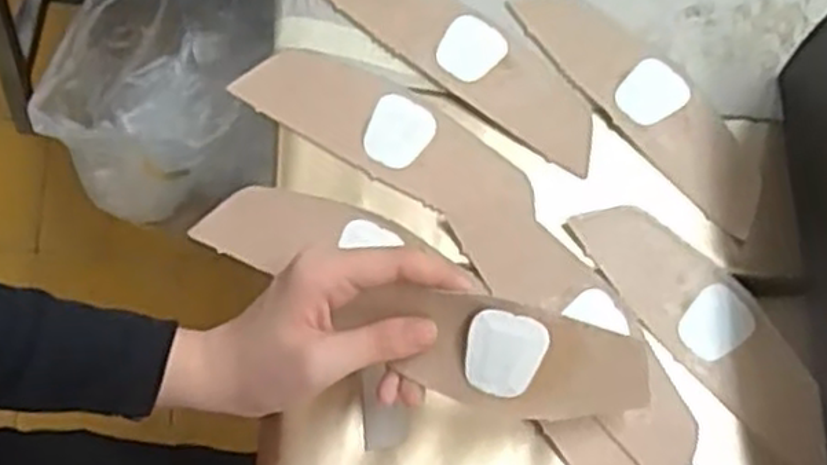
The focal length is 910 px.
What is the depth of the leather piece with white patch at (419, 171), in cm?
49.0
